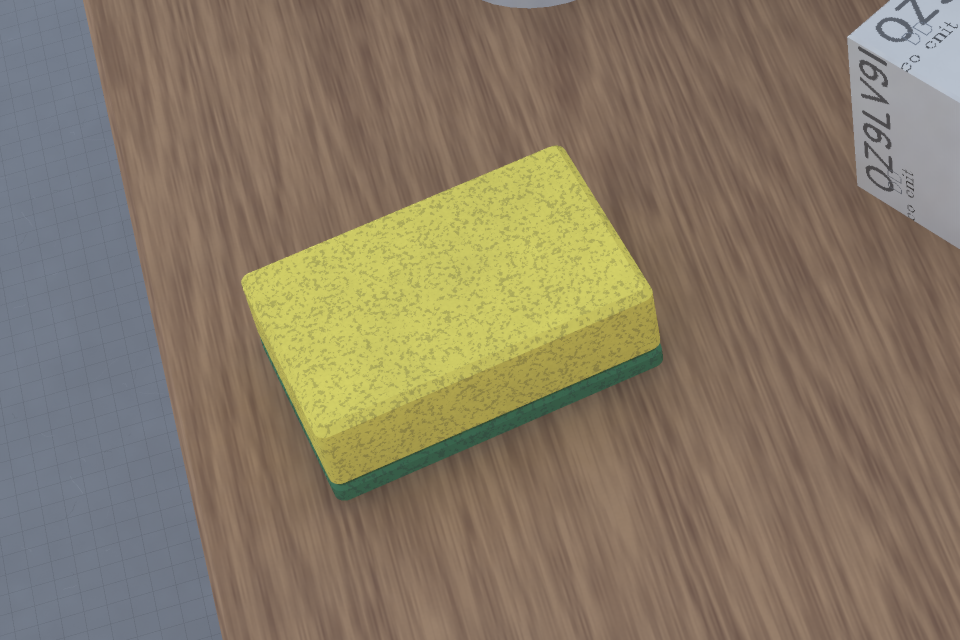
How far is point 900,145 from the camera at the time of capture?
671 millimetres

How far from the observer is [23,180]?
1649 mm

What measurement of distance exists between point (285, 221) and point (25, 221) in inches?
36.71

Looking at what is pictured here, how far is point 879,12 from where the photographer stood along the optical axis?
660 mm

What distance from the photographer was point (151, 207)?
73.2cm

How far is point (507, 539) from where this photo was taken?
0.649 metres

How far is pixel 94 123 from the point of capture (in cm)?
167.0

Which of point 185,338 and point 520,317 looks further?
point 185,338

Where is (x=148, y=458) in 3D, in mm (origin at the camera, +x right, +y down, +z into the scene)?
(-180, 75, 1505)

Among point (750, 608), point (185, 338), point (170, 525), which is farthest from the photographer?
point (170, 525)

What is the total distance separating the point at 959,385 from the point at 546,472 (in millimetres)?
100

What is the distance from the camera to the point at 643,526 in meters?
0.646

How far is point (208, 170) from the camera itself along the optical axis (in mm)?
737

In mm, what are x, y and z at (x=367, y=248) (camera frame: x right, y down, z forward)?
(-27, -17, 674)

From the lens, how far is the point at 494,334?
25.63 inches

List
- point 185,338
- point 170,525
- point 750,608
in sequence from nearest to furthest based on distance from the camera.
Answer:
1. point 750,608
2. point 185,338
3. point 170,525

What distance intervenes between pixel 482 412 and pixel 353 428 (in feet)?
0.110

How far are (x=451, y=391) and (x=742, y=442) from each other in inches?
2.77

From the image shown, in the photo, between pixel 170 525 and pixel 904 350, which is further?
pixel 170 525

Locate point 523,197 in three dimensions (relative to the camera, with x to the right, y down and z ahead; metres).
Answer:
(0.011, -0.030, 0.676)

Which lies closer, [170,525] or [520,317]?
[520,317]

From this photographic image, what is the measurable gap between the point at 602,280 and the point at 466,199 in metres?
0.044
